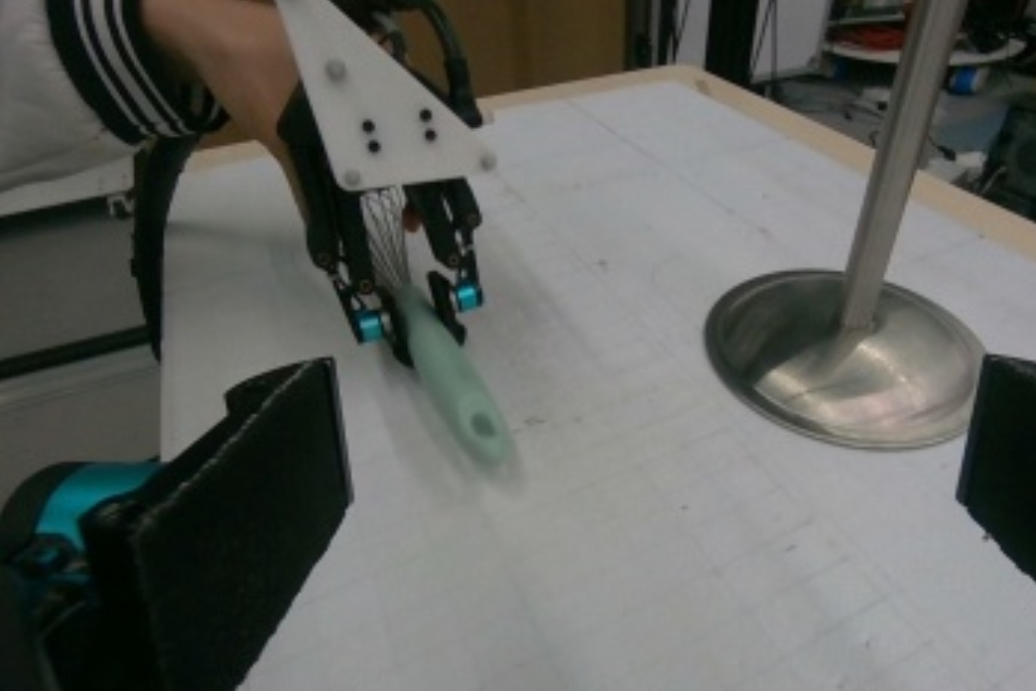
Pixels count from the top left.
Edge to edge, the pale green handle spans 23 millimeters.
Along the camera's viewing axis, the pale green handle is 292 millimeters out.
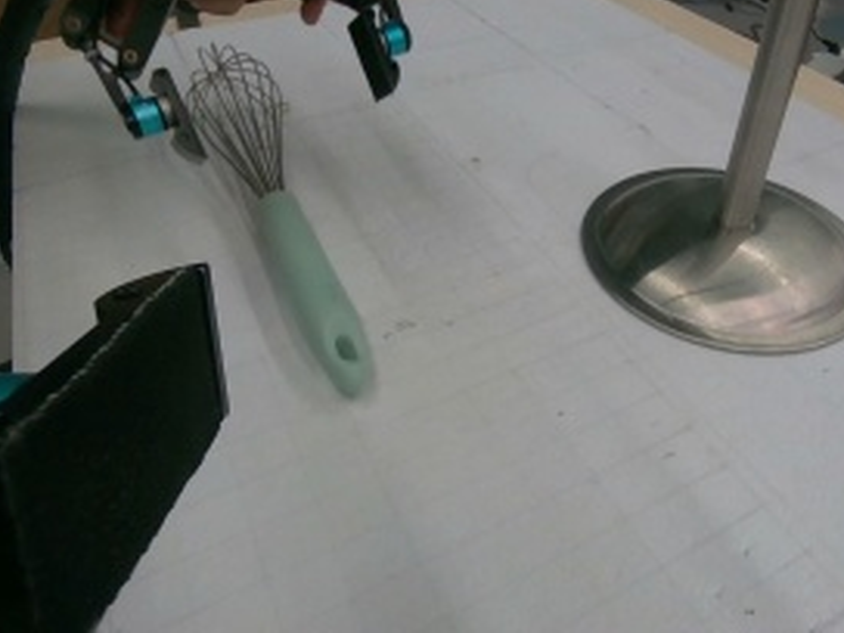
Along the camera's viewing axis, the whisk is 484 millimeters out.
